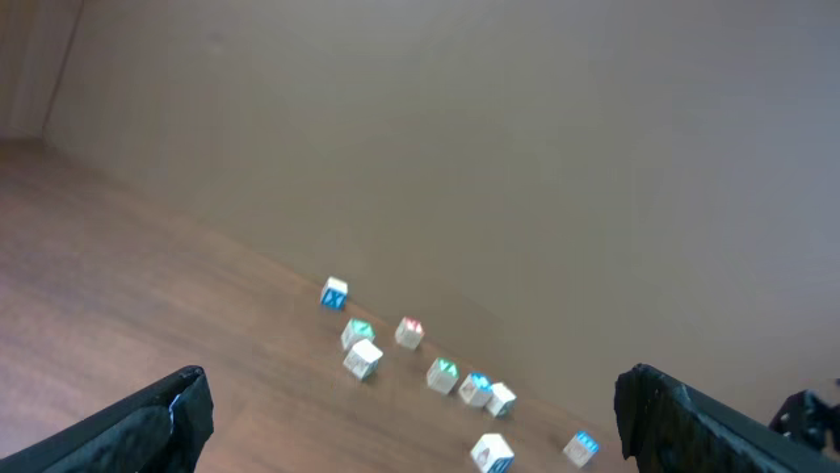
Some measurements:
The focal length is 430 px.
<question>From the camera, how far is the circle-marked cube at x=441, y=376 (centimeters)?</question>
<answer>approximately 56.0 centimeters</answer>
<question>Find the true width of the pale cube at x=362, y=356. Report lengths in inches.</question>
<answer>approximately 1.5 inches</answer>
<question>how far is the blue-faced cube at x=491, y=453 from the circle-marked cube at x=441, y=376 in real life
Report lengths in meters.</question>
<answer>approximately 0.122 meters</answer>
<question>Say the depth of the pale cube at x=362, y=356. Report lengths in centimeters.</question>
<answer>approximately 49.6 centimeters</answer>
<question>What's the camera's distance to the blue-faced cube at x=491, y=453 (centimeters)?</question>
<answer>approximately 46.1 centimeters</answer>
